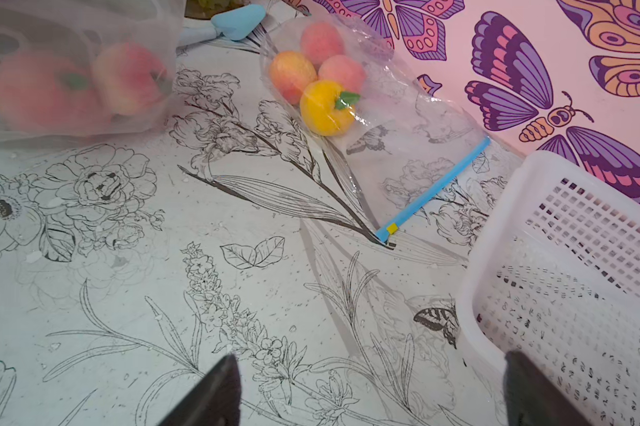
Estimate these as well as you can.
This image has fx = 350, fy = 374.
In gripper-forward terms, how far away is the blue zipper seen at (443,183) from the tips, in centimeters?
36.5
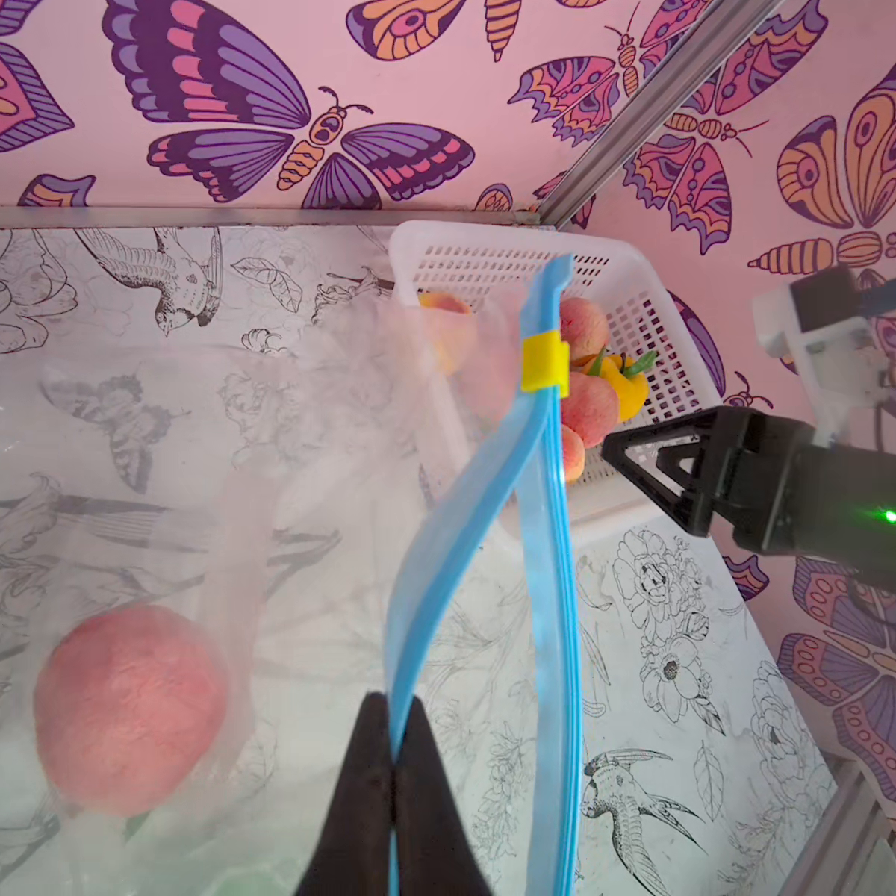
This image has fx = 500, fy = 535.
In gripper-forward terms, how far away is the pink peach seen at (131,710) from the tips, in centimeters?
9.5
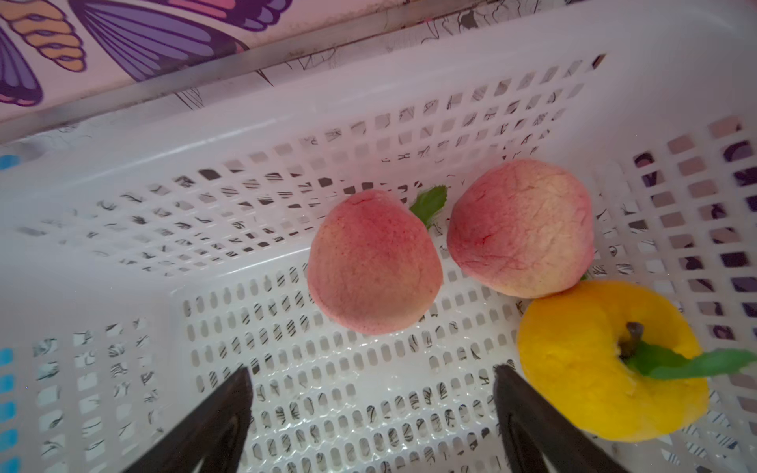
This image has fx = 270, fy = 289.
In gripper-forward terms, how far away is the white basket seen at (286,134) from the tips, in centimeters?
4.3
